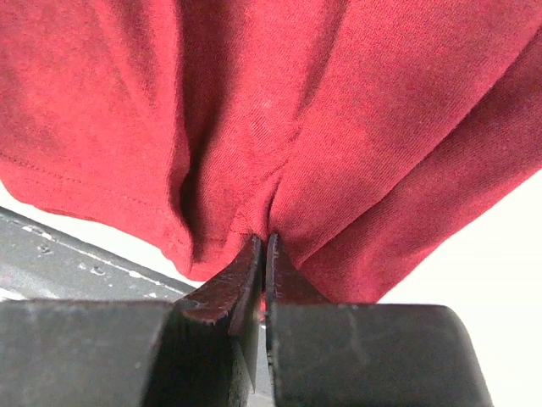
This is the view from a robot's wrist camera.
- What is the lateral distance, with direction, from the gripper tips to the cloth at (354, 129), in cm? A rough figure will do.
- I'd say 3 centimeters to the right.
